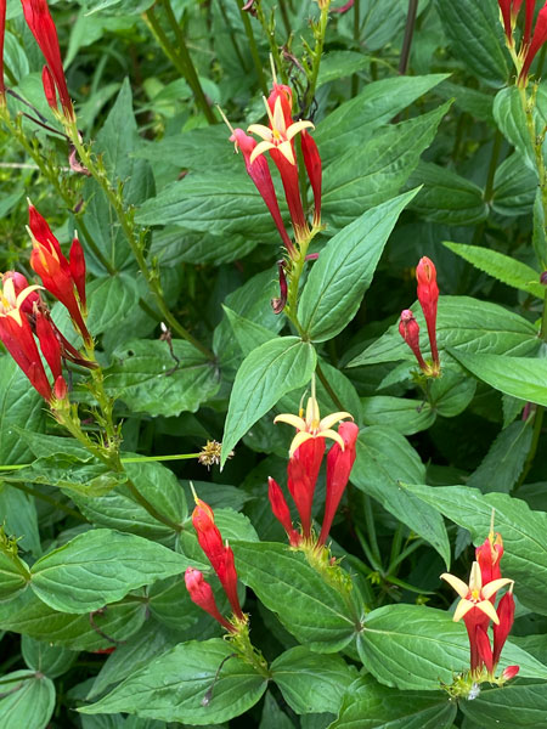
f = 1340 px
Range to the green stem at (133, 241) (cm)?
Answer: 45.6 centimeters
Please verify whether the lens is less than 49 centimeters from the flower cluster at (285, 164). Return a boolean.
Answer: True
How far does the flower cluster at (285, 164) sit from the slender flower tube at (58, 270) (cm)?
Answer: 7.4 centimeters
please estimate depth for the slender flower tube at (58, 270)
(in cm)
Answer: 39.6 centimeters
